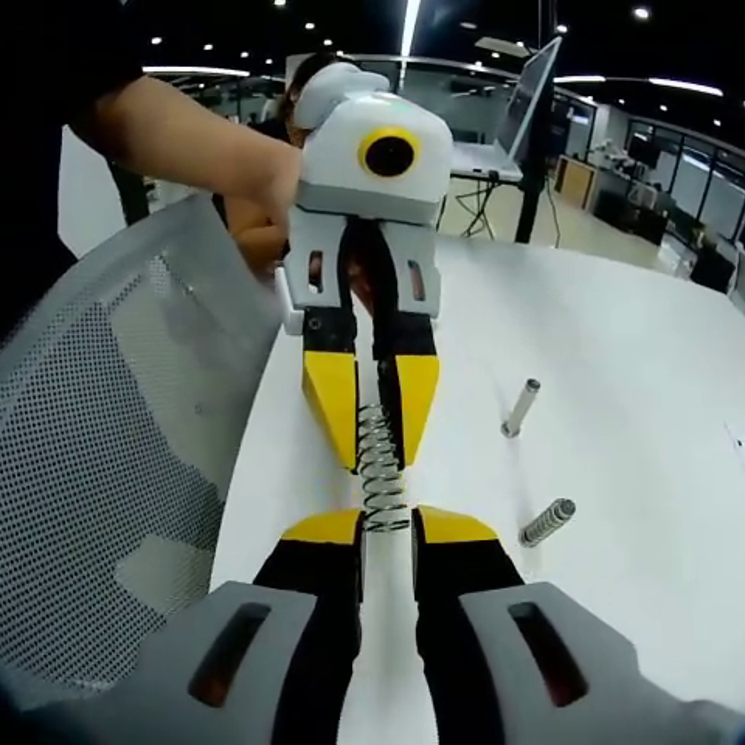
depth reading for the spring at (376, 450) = 13 centimetres
